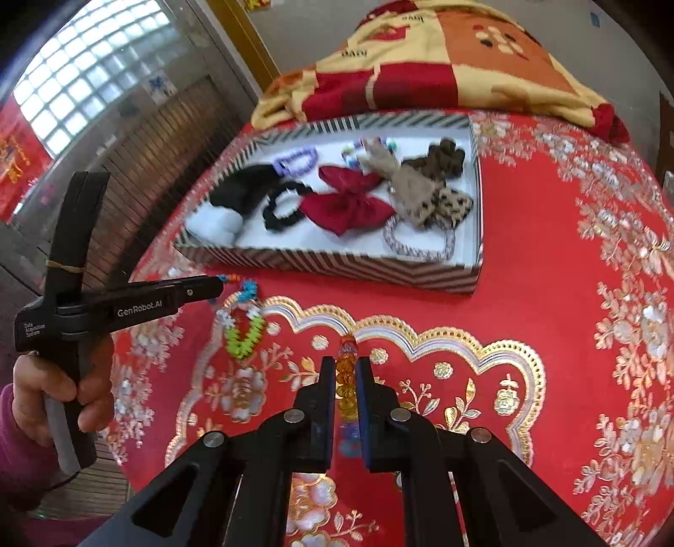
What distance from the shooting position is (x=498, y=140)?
23.5 centimetres

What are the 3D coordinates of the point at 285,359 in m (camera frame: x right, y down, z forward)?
(-0.041, 0.046, 0.192)

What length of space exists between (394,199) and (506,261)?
0.11 metres

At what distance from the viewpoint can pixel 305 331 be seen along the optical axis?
19.8 centimetres

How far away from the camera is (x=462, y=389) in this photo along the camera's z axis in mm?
142

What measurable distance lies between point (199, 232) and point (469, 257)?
281 mm

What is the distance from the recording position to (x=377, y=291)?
193 mm

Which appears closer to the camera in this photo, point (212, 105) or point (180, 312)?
point (180, 312)

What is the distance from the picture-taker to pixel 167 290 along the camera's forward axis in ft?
0.45

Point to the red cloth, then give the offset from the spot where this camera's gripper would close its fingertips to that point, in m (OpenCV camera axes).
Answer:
[547,294], offset (0.152, -0.040, 0.016)

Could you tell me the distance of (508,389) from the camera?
0.13 m

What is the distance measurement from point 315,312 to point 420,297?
8.1 centimetres

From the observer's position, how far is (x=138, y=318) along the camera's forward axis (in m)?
0.12

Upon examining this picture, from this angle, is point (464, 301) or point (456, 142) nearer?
point (464, 301)

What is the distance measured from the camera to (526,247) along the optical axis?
6.60 inches

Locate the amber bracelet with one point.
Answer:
(346, 378)

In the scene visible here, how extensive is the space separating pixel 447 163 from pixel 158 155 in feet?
2.03

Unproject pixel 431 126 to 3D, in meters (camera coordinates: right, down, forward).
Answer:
(0.112, -0.211, 0.251)

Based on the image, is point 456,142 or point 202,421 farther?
point 456,142
